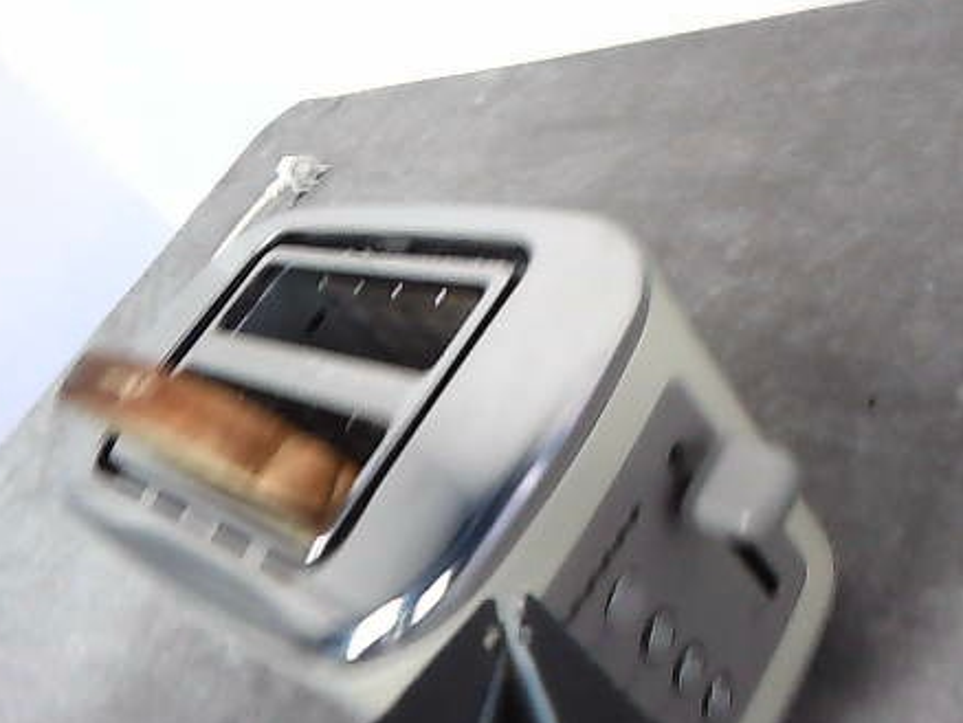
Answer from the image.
the way the button has to move sideways to be horizontally centred in the shot: left.
Which way the bread moves to reach the button, left or right in the image: right.
